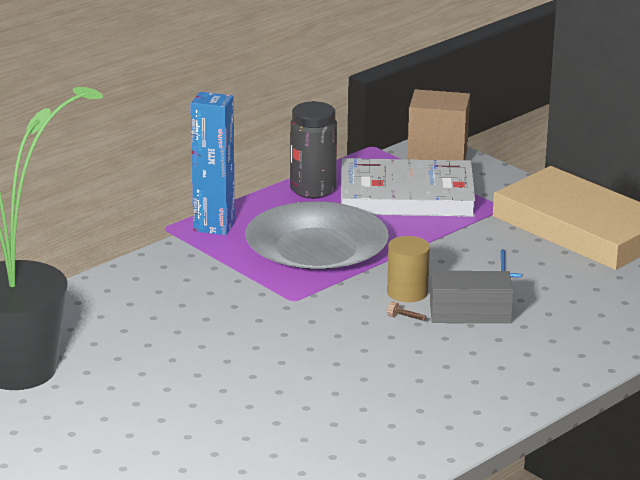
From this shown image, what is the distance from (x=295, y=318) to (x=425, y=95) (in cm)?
51.2

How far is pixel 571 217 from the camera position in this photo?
8.710 ft

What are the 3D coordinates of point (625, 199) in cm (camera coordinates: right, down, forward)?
(40.8, -5.4, 270.3)

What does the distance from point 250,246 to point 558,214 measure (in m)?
0.410

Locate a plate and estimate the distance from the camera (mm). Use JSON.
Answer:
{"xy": [316, 235], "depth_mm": 2669}

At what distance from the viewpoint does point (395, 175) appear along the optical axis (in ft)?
9.132

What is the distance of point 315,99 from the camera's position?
4.877m

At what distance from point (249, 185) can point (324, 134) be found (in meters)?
1.749

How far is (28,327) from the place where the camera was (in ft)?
7.501

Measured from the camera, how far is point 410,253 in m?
2.500

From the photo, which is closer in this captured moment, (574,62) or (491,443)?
(491,443)

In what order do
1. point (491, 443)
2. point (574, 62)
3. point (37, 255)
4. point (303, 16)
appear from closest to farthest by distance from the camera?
point (491, 443) → point (574, 62) → point (37, 255) → point (303, 16)

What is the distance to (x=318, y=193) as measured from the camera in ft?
9.064

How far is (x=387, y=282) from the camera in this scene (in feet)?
8.335

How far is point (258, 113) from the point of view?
4.803m

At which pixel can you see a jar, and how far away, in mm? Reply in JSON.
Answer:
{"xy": [313, 149], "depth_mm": 2730}

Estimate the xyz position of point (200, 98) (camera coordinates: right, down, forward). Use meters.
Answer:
(-0.154, -0.183, 2.608)

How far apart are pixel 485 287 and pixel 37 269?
0.542 m

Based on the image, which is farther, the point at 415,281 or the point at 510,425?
the point at 415,281
